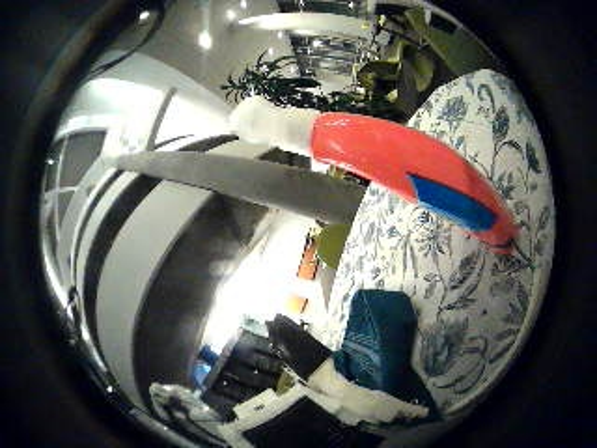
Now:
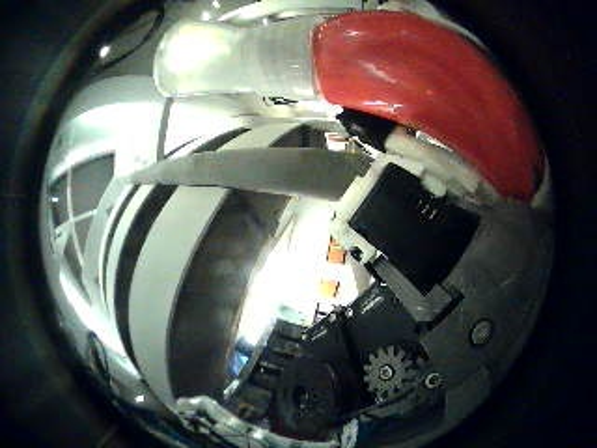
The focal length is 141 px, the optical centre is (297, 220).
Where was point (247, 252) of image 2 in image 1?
[220, 258]
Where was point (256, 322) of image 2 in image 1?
[221, 330]
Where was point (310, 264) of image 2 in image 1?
[280, 277]
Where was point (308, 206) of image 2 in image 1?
[285, 220]
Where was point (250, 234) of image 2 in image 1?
[226, 239]
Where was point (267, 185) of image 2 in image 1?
[251, 195]
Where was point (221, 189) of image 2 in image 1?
[204, 191]
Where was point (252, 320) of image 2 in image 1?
[218, 328]
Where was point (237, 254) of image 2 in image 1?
[211, 258]
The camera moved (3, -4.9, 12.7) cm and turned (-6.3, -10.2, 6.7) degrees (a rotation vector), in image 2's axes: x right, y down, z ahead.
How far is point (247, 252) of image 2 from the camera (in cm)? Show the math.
Match in image 1: (220, 258)
Lens distortion: too large to triangulate
Estimated depth ~ 259.6 cm
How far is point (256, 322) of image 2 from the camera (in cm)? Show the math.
Match in image 1: (221, 330)
Lens distortion: too large to triangulate
Estimated depth ~ 342.3 cm
